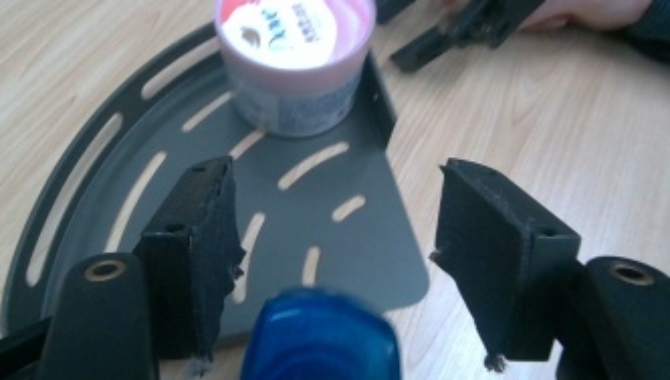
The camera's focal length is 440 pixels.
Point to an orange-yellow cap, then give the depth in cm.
I can't tell, because I don't see any orange-yellow cap.

